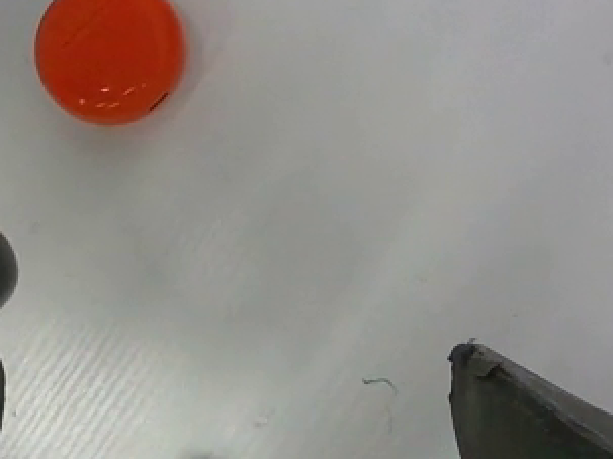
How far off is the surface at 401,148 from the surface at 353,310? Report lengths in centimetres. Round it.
5 cm

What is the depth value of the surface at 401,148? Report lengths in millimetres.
256 mm

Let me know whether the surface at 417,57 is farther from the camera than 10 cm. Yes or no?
yes

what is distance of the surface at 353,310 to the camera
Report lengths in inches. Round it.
10 in

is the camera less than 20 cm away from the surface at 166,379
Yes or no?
no

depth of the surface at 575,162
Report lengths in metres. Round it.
0.25 m

